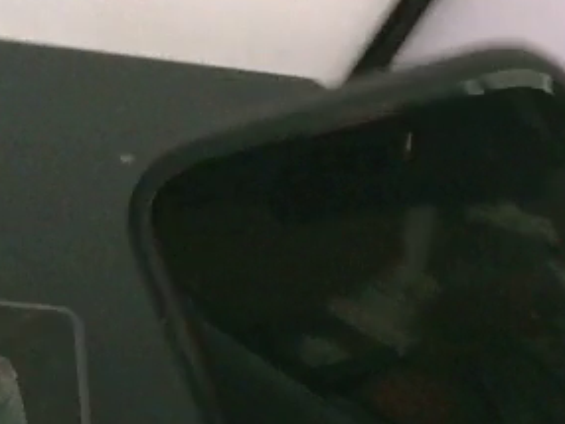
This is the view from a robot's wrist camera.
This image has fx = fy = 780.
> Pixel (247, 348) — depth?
13.7 cm.
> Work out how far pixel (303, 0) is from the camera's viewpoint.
80.0 cm.
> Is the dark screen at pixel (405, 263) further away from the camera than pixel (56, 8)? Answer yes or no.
No.
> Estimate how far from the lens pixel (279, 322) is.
13.5 cm.
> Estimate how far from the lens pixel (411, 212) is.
12.6 cm.
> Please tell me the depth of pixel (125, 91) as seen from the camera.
69.6 cm.
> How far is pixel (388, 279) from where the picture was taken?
13.1 cm.
